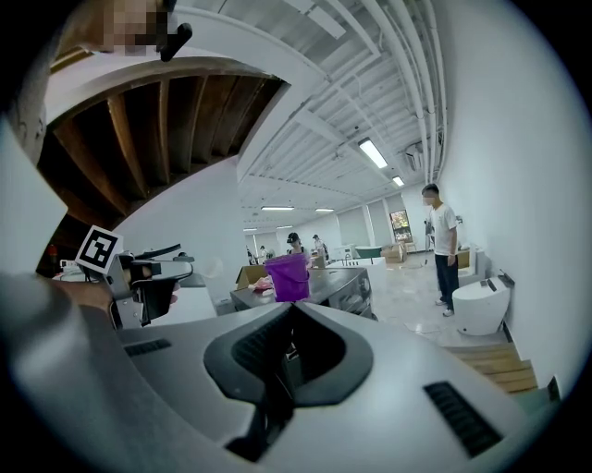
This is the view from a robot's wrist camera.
**Question:** Quick sanity check: the surface at column 233, row 239 more than 3 feet out from the camera? Answer yes or no.
**Answer:** Yes.

**Question:** Estimate the camera's range to the surface at column 399, row 173. Use a full sentence.
**Answer:** The camera sees the surface at column 399, row 173 at a depth of 11.0 feet.

**Question:** Identify the one closer to the camera: the surface at column 381, row 280 or the surface at column 357, row 148. Use a full sentence.
**Answer:** Of the surface at column 381, row 280 and the surface at column 357, row 148, the lower depth value goes to the surface at column 357, row 148.

**Question:** Length of the straight line joining the surface at column 325, row 163 and the surface at column 408, row 160? Use a full sentence.
**Answer:** A straight line from the surface at column 325, row 163 to the surface at column 408, row 160 would be 6.5 feet long.

**Question:** is the surface at column 408, row 160 nearer to camera compared to the surface at column 292, row 143
Answer yes or no.
**Answer:** No.

